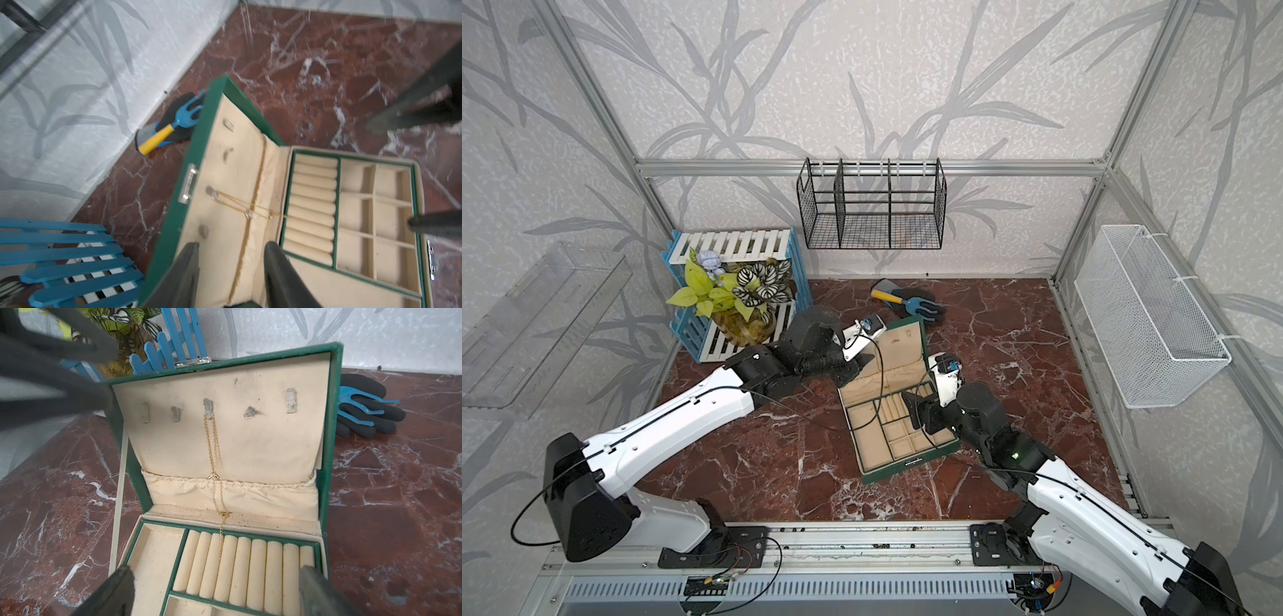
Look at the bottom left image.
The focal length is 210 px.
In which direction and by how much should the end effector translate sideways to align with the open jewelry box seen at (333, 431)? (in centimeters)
10 centimeters to the right.
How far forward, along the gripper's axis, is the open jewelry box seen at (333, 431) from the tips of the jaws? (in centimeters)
Around 11 centimeters.
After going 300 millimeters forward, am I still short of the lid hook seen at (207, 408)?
No.
